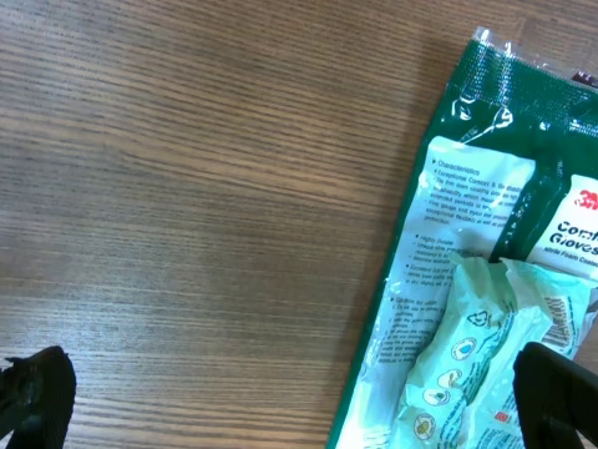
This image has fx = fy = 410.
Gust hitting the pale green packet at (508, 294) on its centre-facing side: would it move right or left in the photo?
Right.
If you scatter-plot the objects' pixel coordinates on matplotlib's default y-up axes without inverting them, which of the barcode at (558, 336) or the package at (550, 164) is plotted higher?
The barcode.
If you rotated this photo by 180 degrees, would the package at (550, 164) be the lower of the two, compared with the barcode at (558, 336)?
Yes.
